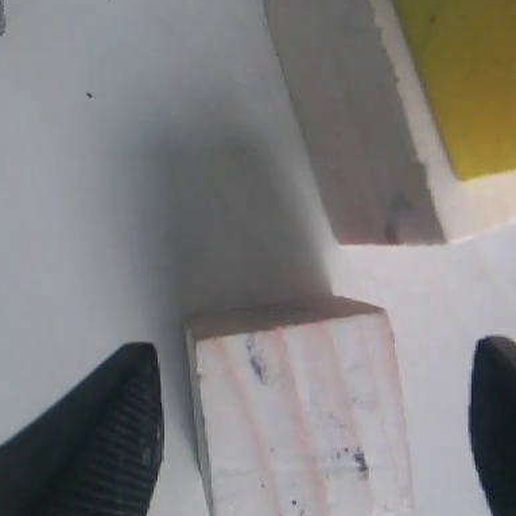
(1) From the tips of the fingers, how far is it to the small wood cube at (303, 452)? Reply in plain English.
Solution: Right now, the small wood cube at (303, 452) is 37 mm from the gripper tips.
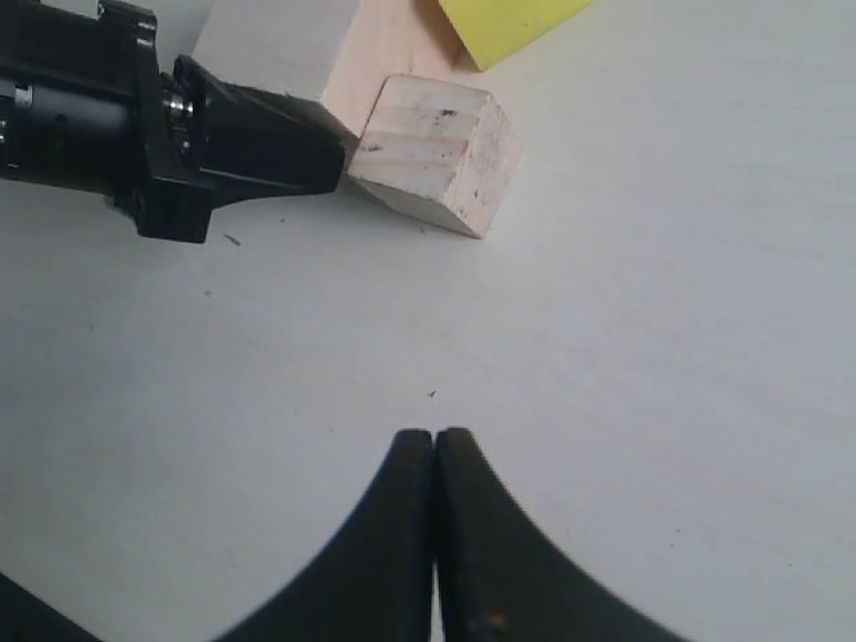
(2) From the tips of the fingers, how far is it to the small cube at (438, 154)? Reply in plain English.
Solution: Right now, the small cube at (438, 154) is 173 mm from the gripper tips.
